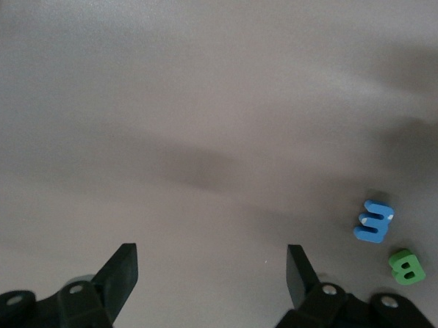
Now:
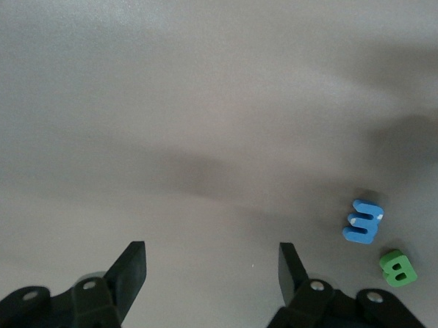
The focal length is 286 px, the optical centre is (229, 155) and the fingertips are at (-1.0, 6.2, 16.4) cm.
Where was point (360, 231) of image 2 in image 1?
[371, 231]
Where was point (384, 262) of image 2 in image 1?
[393, 261]
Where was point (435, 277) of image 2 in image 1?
out of view
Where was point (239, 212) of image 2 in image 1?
[246, 207]
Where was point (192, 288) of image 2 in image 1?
[200, 281]
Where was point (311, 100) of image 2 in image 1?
[325, 103]
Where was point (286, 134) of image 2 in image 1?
[298, 134]
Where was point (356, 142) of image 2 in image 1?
[368, 145]
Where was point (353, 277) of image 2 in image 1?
[362, 275]
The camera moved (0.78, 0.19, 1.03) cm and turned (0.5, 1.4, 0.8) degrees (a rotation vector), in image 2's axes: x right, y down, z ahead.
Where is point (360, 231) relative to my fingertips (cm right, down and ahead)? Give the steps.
Same point in image 1: (371, 231)
Lens distortion: small
Without the rotation = (371, 231) rotated by (-0.5, -1.4, -0.8) degrees = (364, 231)
Shift in x = 364 - 360 = 4 px, too small to triangulate
Estimated depth ≈ 24.2 cm
Right of the camera = (x - centre x) · depth / focal length = (360 - 229) · 24.2 / 286 = 11.1 cm
Down from the camera = (y - centre y) · depth / focal length = (231 - 155) · 24.2 / 286 = 6.4 cm
From the fingertips = (right, down, depth) - fingertips = (11.1, 6.4, 24.2) - (-1.0, 6.2, 16.4) = (12.1, 0.2, 7.8) cm
Would closing now pinch that exact spot? no
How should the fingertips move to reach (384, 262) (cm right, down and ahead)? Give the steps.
Same point in image 1: (393, 261)
Lens distortion: small
Without the rotation = (393, 261) rotated by (-0.5, -1.4, -0.8) degrees = (386, 260)
Shift in x = 386 - 384 = 2 px, too small to triangulate
Estimated depth ≈ 24.9 cm
Right of the camera ≈ 13.7 cm
Down from the camera ≈ 9.4 cm
From the fingertips = (right, down, depth) - fingertips = (13.7, 9.4, 24.9) - (-1.0, 6.2, 16.4) = (14.7, 3.2, 8.5) cm
Would closing now pinch that exact spot? no
